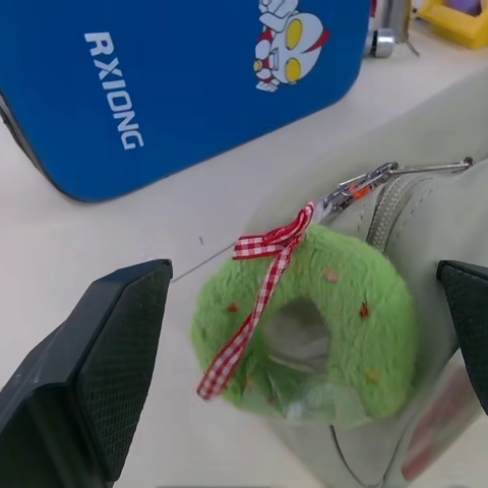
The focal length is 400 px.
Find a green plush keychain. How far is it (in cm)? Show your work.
Position in the image: (303, 261)
Endpoints: (198, 297), (416, 327)
Apparent span = √((416 - 198)² + (327 - 297)²) = 220 px
True span ≈ 5.9 cm
Depth = focal length × true span / apparent span = 400 × 5.9 / 220 = 10.7 cm
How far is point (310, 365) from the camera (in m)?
0.101
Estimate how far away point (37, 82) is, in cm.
26.8
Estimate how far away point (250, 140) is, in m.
0.413
